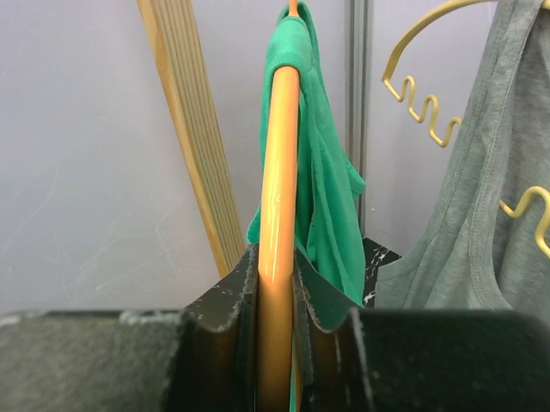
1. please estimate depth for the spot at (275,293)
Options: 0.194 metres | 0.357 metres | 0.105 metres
0.105 metres
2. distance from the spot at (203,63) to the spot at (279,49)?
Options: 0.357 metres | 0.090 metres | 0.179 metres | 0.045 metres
0.179 metres
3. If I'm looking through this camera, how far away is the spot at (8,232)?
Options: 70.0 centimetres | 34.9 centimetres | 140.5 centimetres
34.9 centimetres
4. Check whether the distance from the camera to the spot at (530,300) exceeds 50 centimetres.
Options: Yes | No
No
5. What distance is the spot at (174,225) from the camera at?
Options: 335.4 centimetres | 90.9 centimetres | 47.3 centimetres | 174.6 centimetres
47.3 centimetres
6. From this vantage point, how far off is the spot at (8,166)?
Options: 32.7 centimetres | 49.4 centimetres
32.7 centimetres
